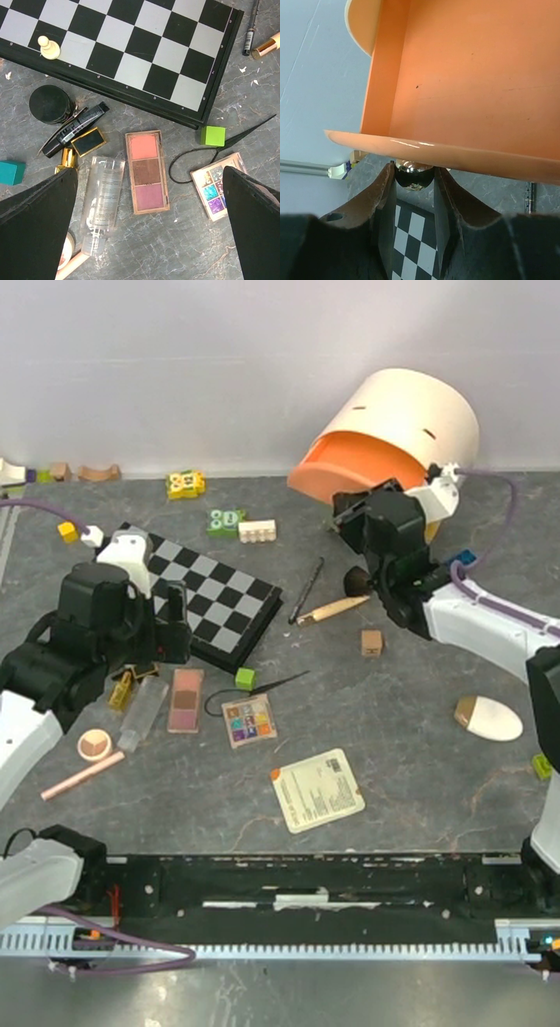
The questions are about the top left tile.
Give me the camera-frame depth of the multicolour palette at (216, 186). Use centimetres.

33.0 centimetres.

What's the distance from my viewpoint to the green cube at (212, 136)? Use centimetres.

31.6 centimetres.

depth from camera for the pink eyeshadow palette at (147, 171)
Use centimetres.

32.7 centimetres.

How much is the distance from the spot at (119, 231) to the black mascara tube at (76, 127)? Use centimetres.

14.5 centimetres.

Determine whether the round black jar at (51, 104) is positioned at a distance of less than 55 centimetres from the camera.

Yes.

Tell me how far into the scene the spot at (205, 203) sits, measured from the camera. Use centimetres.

32.9 centimetres.

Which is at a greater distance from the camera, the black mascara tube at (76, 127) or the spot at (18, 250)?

The black mascara tube at (76, 127).

